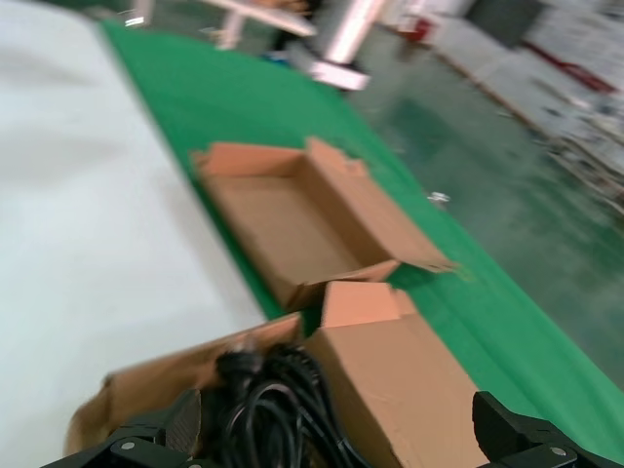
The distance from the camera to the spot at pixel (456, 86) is 6.33 m.
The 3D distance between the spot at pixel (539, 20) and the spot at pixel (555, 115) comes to 1.40 m.
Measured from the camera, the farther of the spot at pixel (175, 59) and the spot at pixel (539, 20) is the spot at pixel (539, 20).
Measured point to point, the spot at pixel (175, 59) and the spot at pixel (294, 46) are 2.48 m apart.
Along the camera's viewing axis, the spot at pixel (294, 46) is 2.97 m out.
